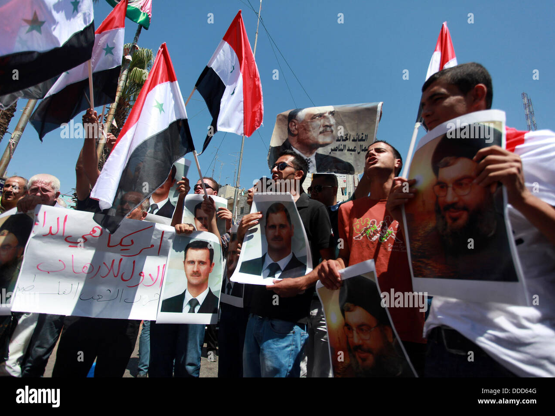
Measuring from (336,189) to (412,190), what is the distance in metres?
2.45

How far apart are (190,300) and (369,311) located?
5.61 feet

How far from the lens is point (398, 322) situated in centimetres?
181

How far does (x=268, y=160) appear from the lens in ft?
14.4

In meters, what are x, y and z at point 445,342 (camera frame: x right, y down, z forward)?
(0.71, 0.57, 1.35)

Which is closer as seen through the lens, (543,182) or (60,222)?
(543,182)

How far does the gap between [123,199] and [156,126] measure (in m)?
0.76

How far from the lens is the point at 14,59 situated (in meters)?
2.30

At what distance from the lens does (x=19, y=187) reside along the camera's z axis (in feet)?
11.0

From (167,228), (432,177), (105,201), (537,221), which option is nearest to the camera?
(537,221)

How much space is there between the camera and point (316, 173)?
4.01 meters

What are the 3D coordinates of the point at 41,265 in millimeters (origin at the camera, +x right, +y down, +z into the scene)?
(-1940, 473, 2633)

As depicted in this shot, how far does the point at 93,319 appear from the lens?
2744 mm

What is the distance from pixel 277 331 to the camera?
2281 mm

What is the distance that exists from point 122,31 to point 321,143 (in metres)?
2.56

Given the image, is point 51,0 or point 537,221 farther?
point 51,0

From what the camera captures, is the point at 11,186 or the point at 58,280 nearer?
the point at 58,280

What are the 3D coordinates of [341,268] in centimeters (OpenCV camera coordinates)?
(41, 38, 203)

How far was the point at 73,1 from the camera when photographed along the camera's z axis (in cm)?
260

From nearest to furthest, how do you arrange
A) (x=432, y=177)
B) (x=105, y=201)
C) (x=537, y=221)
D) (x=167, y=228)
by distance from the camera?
(x=537, y=221)
(x=432, y=177)
(x=105, y=201)
(x=167, y=228)

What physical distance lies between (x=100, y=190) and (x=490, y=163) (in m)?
2.49

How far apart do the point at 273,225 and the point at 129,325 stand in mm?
1598

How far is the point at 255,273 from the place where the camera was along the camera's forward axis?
2.51 metres
